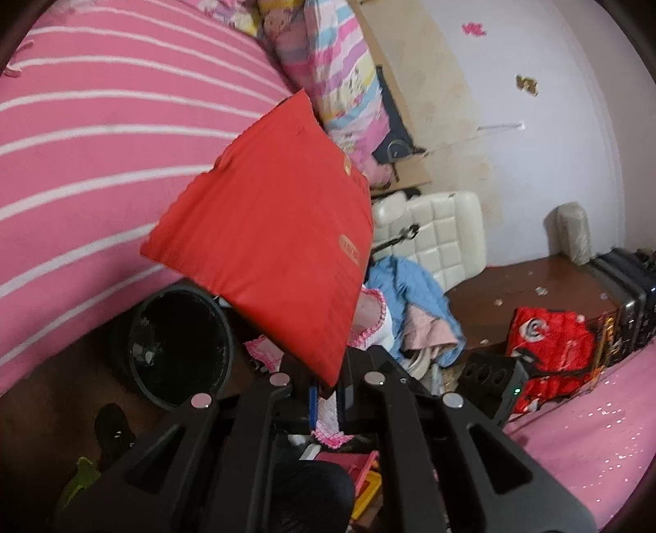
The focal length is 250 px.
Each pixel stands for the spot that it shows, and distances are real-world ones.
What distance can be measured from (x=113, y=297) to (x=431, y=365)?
1009 millimetres

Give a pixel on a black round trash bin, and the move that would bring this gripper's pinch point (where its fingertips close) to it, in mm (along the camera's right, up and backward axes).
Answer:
(180, 344), offset (-425, -192, -492)

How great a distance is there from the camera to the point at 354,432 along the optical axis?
0.07 meters

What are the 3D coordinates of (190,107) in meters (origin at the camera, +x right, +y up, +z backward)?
(-0.213, 0.250, -0.295)

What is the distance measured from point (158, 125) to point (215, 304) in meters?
0.41

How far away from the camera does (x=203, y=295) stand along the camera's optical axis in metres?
0.52

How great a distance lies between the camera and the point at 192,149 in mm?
300

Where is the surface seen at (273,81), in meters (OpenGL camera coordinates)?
(-0.148, 0.516, -0.552)

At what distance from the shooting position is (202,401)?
0.212 ft

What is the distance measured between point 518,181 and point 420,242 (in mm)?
956

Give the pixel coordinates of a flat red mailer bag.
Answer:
[270, 246]

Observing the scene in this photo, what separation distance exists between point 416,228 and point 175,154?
92.6 centimetres

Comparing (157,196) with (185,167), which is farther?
(185,167)

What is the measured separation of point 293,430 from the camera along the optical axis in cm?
6.7

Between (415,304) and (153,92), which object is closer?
(153,92)

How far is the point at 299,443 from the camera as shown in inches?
30.27

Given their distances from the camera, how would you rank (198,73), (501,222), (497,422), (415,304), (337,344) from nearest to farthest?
(337,344) → (497,422) → (198,73) → (415,304) → (501,222)

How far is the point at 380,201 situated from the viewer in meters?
0.67

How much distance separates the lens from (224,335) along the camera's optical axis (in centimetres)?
55.9
